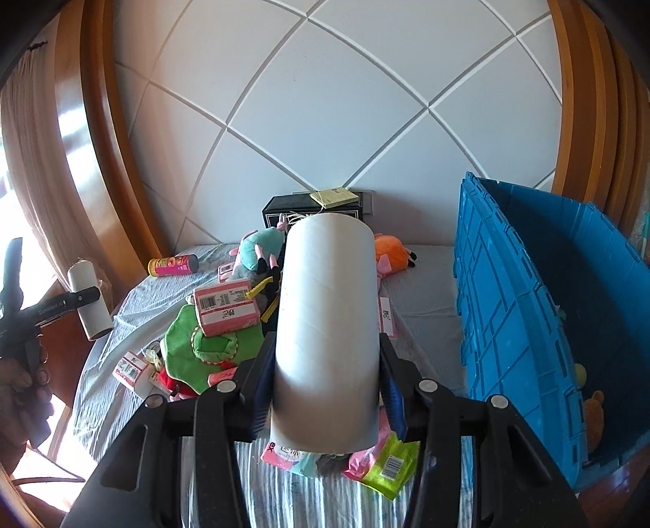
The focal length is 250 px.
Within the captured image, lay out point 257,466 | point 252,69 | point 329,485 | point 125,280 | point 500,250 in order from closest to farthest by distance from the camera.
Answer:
point 500,250, point 329,485, point 257,466, point 252,69, point 125,280

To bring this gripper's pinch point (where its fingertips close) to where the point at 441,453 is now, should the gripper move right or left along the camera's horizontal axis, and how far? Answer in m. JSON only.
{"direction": "right", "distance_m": 0.029}

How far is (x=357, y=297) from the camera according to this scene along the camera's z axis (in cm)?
10.3

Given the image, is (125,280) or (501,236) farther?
(125,280)

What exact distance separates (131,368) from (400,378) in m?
0.642

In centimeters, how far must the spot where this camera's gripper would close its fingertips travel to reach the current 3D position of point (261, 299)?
40.6

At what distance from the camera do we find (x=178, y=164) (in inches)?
29.60

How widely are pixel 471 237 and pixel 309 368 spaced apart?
42.9 centimetres

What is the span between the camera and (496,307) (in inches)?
10.06

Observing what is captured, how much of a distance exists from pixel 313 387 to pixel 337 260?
5.3cm

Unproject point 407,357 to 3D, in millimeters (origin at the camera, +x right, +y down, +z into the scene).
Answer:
(174, 171, 483)

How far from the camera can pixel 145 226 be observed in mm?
829

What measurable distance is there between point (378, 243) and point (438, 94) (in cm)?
46.8

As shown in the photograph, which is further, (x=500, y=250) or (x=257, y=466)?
(x=257, y=466)

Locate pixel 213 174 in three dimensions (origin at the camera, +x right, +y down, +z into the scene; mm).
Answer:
(-391, -357, 766)

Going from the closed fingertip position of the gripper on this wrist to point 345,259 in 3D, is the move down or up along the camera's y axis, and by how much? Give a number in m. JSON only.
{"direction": "up", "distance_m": 0.043}

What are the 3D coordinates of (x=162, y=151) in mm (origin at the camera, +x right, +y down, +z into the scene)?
(-616, -474, 719)

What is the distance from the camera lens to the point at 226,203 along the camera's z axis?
0.838m

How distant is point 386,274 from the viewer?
2.151ft

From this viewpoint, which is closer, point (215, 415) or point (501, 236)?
point (215, 415)

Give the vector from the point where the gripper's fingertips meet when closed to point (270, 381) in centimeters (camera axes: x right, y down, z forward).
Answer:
(-2.3, 0.6, -3.5)

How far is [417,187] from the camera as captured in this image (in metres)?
0.687

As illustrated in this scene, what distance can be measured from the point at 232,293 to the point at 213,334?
91mm

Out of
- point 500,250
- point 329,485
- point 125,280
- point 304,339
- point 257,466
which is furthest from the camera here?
point 125,280

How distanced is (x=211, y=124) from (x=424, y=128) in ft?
2.148

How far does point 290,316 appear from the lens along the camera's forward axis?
101 mm

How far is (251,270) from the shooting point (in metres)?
0.537
